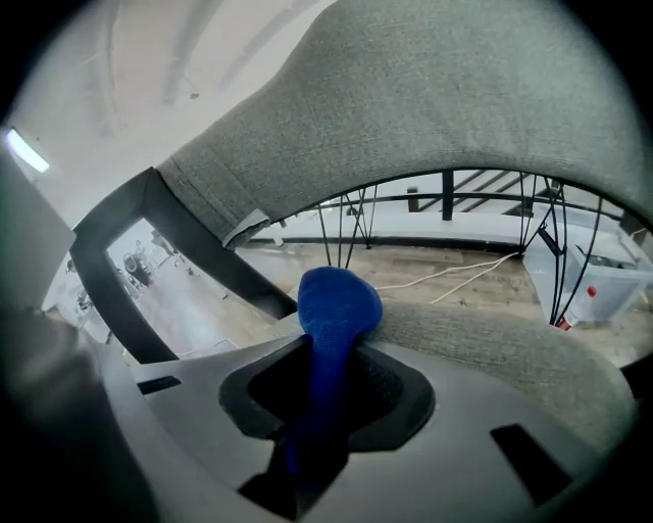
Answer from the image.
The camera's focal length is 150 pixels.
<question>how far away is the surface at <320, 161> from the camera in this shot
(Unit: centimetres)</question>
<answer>I'd estimate 13.4cm.</answer>
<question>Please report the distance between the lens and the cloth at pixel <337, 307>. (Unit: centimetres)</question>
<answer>Around 10.4cm.</answer>
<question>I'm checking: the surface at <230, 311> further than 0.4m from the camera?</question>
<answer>yes</answer>
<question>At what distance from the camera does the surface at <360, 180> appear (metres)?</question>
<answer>It's roughly 0.145m from the lens.</answer>
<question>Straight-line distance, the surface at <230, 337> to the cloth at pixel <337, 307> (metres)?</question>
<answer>Roughly 0.949m.</answer>
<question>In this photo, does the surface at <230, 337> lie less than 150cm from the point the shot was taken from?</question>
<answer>yes</answer>
